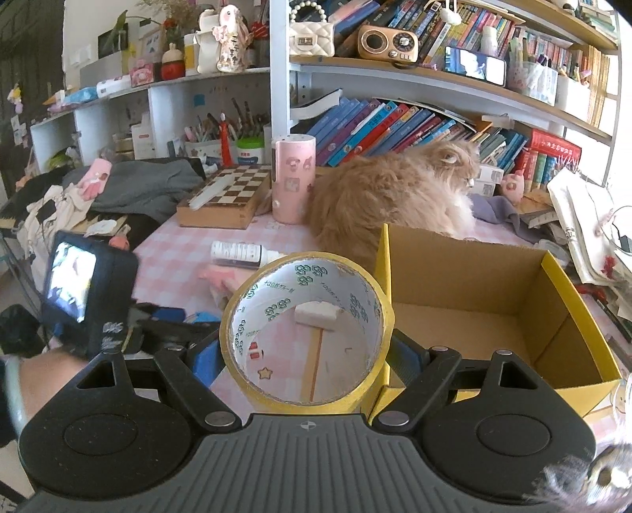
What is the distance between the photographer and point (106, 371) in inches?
2.74

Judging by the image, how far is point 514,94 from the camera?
483mm

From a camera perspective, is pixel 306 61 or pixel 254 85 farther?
pixel 254 85

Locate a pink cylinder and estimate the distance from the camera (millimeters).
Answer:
(294,178), 526 millimeters

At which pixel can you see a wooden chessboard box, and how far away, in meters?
[224, 200], 0.562 meters

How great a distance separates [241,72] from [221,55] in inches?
4.00

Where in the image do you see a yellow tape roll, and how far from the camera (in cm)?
(244,292), 13.4 cm

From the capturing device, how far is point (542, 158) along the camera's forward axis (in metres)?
0.638

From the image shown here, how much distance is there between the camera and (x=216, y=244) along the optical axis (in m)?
0.390

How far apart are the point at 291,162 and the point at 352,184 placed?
0.401ft

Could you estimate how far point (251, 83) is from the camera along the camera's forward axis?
84.6 centimetres

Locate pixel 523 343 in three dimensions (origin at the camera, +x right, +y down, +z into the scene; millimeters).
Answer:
(307, 113, 320)

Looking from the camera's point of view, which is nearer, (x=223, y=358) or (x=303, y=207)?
(x=223, y=358)

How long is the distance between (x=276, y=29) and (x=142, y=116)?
60.9 centimetres

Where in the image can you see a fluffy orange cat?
(395, 197)

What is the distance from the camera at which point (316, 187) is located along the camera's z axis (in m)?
0.534

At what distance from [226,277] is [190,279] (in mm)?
96

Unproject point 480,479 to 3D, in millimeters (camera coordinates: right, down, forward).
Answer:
(30, 38, 34)

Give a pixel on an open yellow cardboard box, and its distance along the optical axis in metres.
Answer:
(553, 299), 0.269 metres

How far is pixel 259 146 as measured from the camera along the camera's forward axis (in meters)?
0.766

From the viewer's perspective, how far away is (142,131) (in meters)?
0.810
